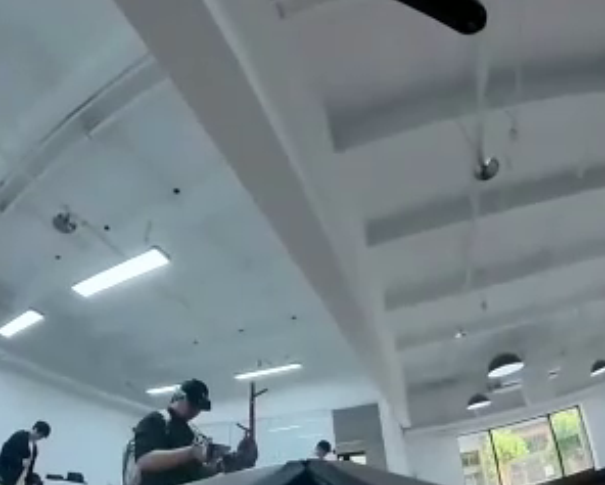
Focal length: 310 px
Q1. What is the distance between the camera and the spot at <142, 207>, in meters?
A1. About 3.366m.

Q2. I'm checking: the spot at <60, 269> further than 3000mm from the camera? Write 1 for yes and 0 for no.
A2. 1

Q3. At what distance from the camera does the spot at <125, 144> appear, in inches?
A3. I'd say 110.2in.

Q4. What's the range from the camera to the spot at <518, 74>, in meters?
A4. About 2.454m from the camera.

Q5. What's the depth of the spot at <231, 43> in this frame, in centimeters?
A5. It's 93.4cm away.

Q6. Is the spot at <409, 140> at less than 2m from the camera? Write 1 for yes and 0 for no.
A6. 0

